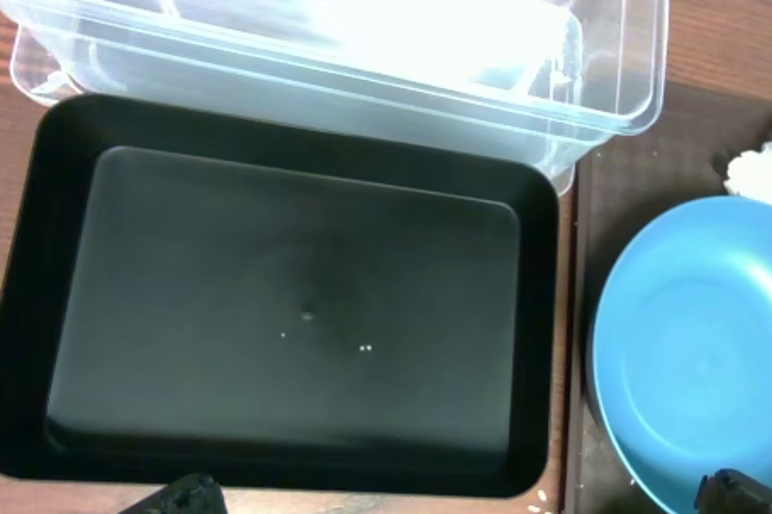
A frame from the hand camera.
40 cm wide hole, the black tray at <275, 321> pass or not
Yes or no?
yes
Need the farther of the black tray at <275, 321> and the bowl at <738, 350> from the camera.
The bowl is the farther one.
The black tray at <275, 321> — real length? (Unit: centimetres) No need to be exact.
27 cm.
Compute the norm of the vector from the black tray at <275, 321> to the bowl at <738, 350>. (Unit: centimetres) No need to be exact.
The distance is about 30 cm.
